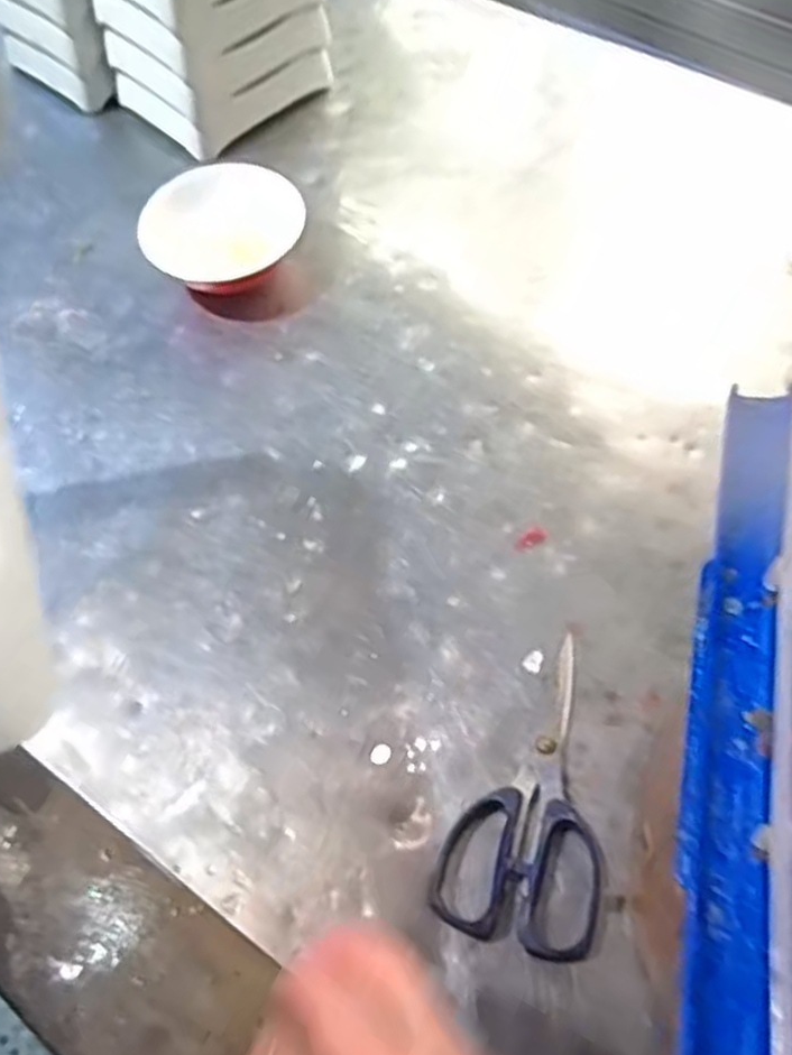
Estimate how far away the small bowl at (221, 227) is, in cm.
67.8
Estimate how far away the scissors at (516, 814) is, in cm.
48.7
